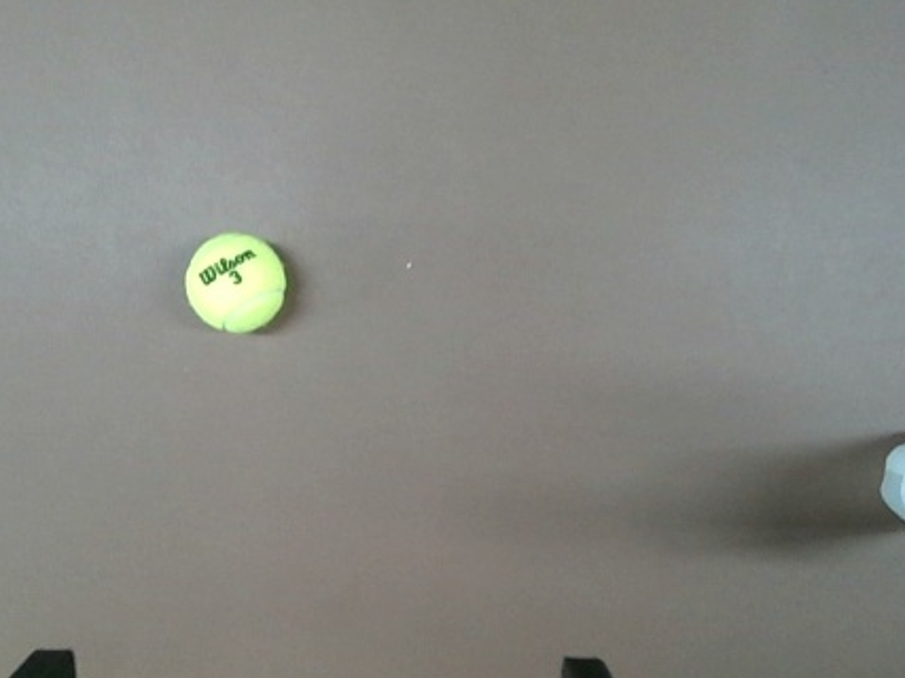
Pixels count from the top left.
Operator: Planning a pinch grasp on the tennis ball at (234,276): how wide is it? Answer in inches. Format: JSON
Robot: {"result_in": 2.6}
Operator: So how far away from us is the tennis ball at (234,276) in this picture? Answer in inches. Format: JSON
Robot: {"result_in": 21.6}
